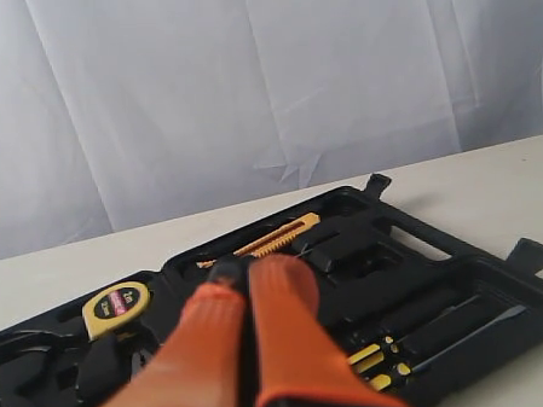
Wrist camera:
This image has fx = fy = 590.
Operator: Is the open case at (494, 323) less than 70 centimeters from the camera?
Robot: Yep
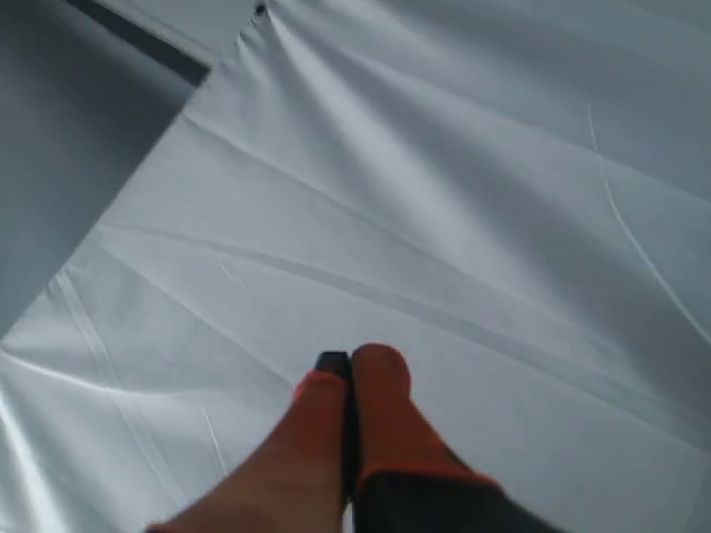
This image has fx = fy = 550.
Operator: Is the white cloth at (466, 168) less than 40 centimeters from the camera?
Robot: Nope
